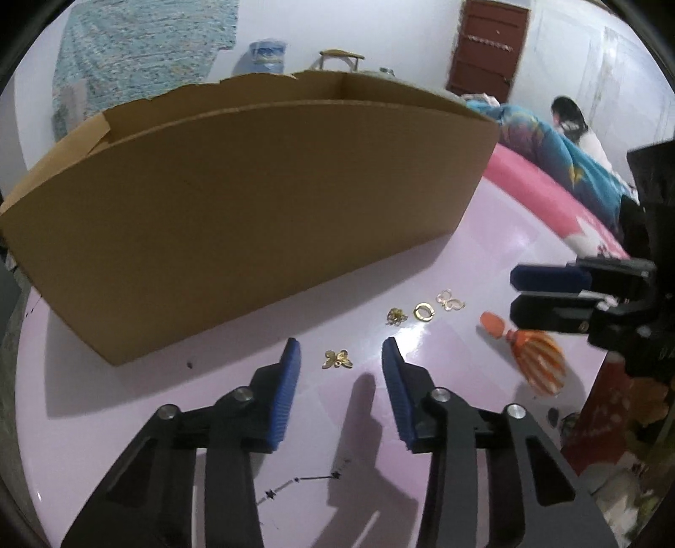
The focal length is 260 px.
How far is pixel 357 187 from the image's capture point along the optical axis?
118mm

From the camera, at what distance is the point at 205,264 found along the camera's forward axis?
0.10 meters

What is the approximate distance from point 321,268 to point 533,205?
1.050 feet

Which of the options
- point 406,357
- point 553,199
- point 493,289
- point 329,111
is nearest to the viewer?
point 329,111

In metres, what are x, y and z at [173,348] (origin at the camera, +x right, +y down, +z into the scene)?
(-0.093, 0.037, 0.124)

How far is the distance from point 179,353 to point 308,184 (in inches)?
4.46

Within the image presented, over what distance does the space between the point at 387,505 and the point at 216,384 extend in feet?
0.34

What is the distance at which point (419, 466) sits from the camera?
0.10 meters

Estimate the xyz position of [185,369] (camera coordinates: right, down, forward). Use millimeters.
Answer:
(-82, 46, 118)

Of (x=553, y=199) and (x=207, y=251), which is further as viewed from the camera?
(x=553, y=199)

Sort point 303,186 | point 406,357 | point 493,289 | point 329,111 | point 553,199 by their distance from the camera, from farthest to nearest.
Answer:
1. point 553,199
2. point 493,289
3. point 406,357
4. point 303,186
5. point 329,111

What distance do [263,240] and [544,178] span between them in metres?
0.57

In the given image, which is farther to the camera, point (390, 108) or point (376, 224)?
point (376, 224)

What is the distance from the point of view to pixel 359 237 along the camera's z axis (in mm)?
150

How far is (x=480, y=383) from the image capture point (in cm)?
13.3

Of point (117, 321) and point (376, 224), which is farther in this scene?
point (376, 224)

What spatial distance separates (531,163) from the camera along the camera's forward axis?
0.43 metres

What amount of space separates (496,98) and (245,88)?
2794mm

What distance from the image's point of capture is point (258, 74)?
0.662 ft

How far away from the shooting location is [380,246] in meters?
0.17

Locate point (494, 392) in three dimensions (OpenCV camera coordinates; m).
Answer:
(0.097, 0.067, 0.129)

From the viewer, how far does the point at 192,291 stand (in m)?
0.11
